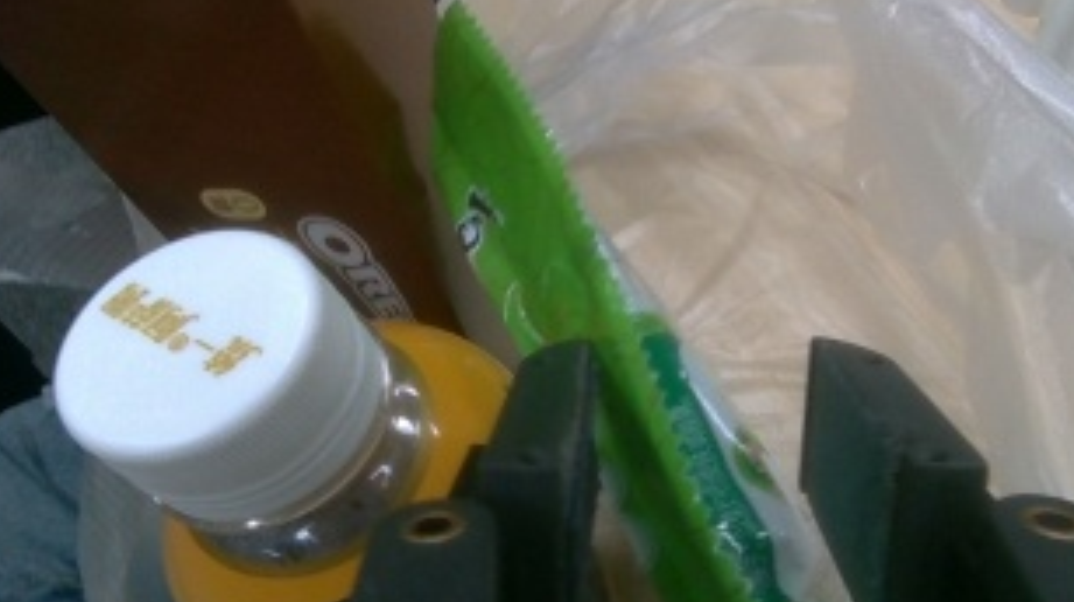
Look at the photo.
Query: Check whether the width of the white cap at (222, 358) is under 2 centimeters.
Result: nope
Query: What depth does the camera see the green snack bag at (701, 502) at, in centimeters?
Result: approximately 11.7 centimeters
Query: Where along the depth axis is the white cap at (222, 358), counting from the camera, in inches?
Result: approximately 3.0 inches
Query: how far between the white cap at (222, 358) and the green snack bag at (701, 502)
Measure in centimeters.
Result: approximately 6.9 centimeters
